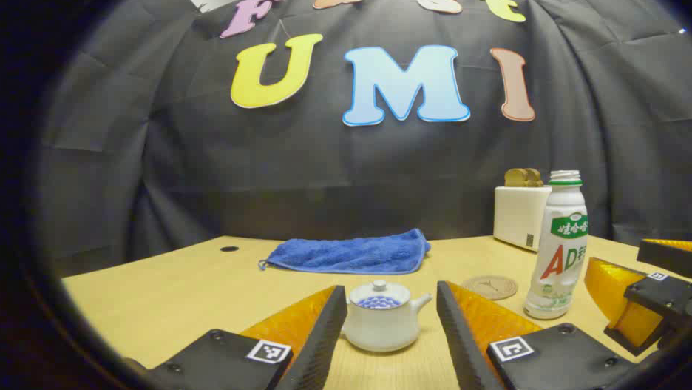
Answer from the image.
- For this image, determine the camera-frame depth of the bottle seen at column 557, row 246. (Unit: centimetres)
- 17.3cm.
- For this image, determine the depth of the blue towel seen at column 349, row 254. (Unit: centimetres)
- 52.5cm.
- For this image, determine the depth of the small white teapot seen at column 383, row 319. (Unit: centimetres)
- 20.3cm.
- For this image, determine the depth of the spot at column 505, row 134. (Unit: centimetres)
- 62.8cm.
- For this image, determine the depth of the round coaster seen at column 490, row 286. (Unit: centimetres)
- 32.4cm.
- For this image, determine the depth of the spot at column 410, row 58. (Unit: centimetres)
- 66.4cm.
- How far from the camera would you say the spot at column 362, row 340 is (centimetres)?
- 20.7cm.
